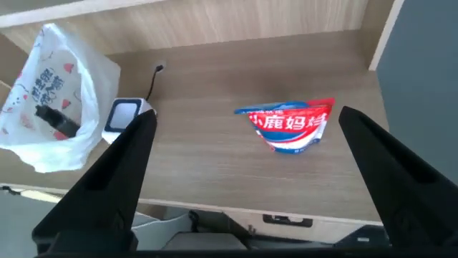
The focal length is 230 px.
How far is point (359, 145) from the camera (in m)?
0.11
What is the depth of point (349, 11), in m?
0.58
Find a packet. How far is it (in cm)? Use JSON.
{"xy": [290, 122], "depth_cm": 40.3}
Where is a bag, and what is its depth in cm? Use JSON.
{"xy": [67, 81], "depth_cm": 67.3}
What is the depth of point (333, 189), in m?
0.43
